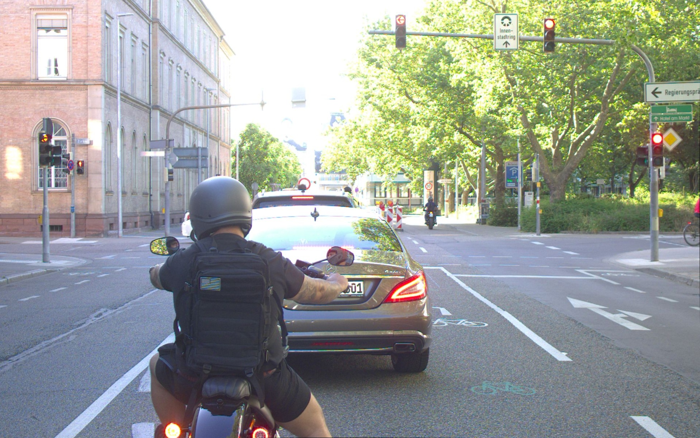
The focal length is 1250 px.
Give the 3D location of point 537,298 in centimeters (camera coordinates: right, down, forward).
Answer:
(293, 129, 1925)

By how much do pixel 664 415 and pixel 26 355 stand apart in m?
6.64

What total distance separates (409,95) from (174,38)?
21124 mm

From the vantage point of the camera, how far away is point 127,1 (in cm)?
5150

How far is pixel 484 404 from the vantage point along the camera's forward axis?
9.34 metres

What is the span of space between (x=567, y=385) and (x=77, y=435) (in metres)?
4.08

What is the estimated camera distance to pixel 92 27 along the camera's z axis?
48337mm

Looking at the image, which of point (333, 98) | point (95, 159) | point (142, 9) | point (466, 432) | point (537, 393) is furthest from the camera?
point (142, 9)

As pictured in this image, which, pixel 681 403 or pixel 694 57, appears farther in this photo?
pixel 694 57

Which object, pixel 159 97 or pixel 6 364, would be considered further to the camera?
pixel 159 97

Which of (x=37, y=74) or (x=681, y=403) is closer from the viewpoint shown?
(x=681, y=403)

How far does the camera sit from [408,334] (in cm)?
967

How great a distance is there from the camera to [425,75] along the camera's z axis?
232ft

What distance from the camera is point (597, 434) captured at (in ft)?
27.0

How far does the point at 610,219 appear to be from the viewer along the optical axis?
53032mm

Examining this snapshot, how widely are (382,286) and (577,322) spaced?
6.38m

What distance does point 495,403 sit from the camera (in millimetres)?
9324

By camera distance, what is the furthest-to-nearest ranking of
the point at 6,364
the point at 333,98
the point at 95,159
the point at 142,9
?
1. the point at 142,9
2. the point at 333,98
3. the point at 95,159
4. the point at 6,364

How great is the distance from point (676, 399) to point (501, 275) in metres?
15.4

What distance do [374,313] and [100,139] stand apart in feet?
130

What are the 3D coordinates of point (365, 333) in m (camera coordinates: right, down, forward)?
(0.14, 0.91, 9.61)

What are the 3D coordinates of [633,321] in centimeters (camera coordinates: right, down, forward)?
(364, 135, 1592)

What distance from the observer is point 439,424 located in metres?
8.46
